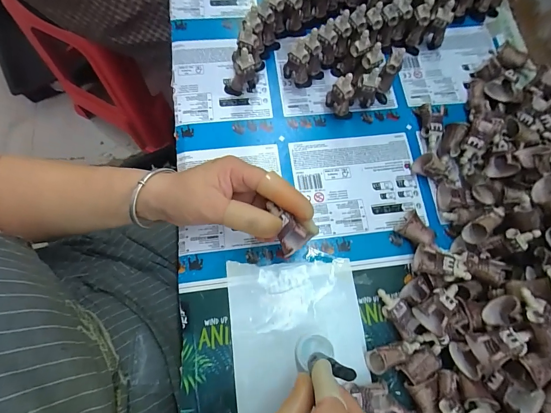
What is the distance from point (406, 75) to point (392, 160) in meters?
0.115

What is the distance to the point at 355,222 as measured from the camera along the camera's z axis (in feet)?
1.061

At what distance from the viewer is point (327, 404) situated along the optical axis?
0.194m

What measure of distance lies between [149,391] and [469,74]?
503 mm

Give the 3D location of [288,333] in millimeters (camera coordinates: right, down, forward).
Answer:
(11, 116, 287)

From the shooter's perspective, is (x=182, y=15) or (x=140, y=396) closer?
(x=140, y=396)

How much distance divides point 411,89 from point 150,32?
0.532 m

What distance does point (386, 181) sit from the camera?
1.107ft

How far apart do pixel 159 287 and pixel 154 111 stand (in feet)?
2.554

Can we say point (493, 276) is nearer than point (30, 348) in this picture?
No

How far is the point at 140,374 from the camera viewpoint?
1.024 feet

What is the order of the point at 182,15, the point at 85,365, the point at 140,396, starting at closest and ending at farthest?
the point at 85,365 < the point at 140,396 < the point at 182,15

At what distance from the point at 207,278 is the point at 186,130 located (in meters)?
0.159

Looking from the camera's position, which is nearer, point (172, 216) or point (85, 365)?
point (85, 365)

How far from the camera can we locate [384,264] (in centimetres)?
31.4

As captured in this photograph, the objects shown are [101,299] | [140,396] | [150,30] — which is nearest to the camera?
[140,396]

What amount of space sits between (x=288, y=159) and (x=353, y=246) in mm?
115

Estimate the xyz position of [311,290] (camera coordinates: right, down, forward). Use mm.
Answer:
(34, 82, 303)

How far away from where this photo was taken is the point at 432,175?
331 millimetres

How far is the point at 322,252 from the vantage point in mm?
313

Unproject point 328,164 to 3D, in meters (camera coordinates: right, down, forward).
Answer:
(0.057, -0.046, 0.341)

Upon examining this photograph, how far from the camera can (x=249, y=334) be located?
11.25 inches

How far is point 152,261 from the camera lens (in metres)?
0.412
